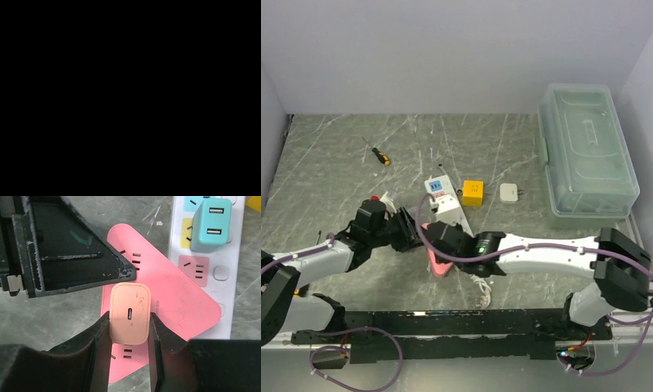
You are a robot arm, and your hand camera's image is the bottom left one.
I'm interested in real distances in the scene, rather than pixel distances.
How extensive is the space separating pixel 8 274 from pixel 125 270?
83 mm

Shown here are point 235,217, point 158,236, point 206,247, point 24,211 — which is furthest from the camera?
point 158,236

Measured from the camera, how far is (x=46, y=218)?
0.12m

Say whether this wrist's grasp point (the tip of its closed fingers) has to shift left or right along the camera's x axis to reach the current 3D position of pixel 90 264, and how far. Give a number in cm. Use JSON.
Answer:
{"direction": "left", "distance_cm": 3.3}

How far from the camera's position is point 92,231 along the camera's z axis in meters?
0.13

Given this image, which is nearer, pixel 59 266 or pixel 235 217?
pixel 59 266

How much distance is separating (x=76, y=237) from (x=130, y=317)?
70mm

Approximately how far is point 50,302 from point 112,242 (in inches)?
5.83

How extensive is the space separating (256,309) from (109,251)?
19.9 cm

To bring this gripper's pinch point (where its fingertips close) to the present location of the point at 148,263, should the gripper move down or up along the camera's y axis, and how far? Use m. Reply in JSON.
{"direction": "up", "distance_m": 0.046}

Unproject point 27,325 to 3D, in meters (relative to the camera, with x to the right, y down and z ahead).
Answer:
(-0.148, 0.045, 0.261)

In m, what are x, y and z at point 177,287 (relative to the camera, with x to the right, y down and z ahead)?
(0.044, -0.006, 0.164)

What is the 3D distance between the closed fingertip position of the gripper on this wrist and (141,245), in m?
0.06

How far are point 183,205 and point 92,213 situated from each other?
12.2 cm

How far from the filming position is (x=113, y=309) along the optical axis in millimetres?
124

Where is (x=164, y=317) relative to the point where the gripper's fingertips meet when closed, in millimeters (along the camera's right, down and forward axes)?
(30, 4, 17)

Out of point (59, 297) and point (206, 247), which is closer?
point (206, 247)

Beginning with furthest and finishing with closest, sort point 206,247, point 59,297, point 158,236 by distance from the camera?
1. point 59,297
2. point 158,236
3. point 206,247

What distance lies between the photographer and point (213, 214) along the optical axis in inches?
5.87

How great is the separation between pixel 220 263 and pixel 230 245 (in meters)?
0.02

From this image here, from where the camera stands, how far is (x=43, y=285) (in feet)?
0.37

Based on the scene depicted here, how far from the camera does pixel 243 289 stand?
21.7 cm

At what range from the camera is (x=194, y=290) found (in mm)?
163

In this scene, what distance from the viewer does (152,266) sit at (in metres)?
0.16

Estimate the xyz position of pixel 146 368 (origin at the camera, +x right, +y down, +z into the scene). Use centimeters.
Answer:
(2.2, 10.0, 23.8)

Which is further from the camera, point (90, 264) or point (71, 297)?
point (71, 297)

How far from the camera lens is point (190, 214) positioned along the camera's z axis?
0.20 meters
